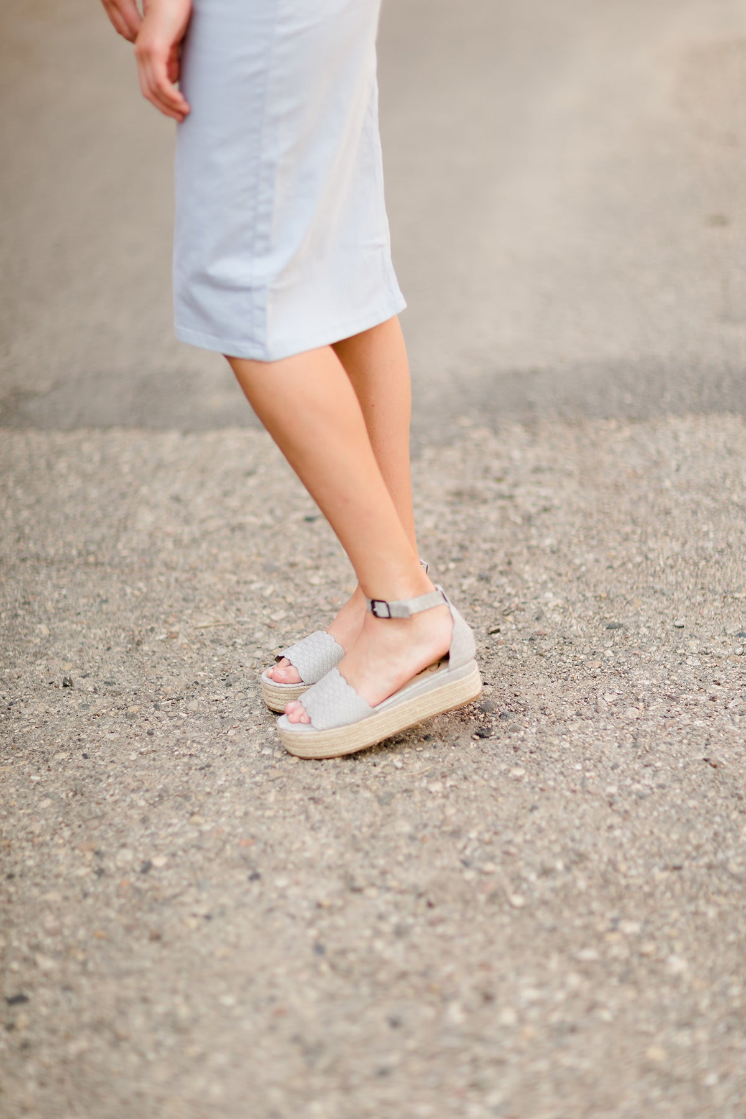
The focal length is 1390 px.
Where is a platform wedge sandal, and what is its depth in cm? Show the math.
Location: (394, 712)
Edges: (289, 752), (472, 640)
Apparent span = √((472 - 289)² + (752 - 640)²) = 215 px
Real span ≈ 25.3 cm
Distance from the camera = focal length · real span / apparent span = 1390 · 25.3 / 215 = 163.6 cm
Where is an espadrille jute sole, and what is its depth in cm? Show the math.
Location: (386, 720)
Edges: (292, 753), (480, 684)
Apparent span = √((480 - 292)² + (753 - 684)²) = 200 px
Real span ≈ 23.7 cm
Distance from the camera = focal length · real span / apparent span = 1390 · 23.7 / 200 = 164.7 cm
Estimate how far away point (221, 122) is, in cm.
142.9
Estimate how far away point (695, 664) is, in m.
1.816
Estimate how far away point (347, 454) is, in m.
1.549
